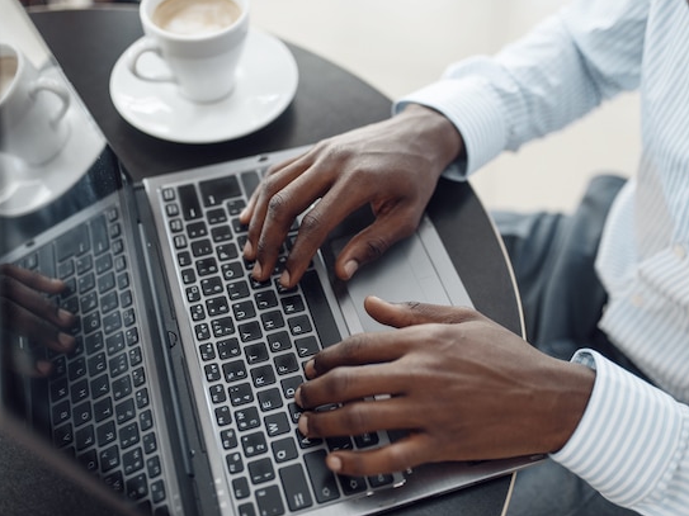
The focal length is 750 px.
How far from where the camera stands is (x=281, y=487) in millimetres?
614

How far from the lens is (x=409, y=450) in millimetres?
603

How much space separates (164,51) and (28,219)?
304 millimetres

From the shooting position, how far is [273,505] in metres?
0.61

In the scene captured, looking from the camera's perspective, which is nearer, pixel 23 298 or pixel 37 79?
pixel 23 298

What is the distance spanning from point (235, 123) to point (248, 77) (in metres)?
0.08

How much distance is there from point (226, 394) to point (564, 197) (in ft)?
3.89

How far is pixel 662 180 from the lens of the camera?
0.84m

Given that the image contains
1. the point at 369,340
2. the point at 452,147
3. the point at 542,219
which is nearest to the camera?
the point at 369,340

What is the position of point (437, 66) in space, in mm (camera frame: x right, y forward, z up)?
(225, 1833, 466)

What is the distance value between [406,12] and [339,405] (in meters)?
1.50

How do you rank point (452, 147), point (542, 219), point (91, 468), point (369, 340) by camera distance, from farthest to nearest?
1. point (542, 219)
2. point (452, 147)
3. point (369, 340)
4. point (91, 468)

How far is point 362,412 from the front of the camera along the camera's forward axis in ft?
1.99

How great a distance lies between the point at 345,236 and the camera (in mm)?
781

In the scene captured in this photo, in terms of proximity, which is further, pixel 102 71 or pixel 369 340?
pixel 102 71

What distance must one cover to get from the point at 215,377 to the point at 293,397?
0.24 ft

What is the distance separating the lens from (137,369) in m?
0.64

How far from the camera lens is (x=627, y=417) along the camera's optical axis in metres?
0.66

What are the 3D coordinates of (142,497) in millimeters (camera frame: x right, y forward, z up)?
(-152, 566, -181)

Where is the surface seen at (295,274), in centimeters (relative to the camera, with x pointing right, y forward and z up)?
(-5, 73, -2)

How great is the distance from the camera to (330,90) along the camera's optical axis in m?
0.94

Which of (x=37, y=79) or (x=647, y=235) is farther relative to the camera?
(x=647, y=235)

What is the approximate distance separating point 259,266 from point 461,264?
0.69 ft
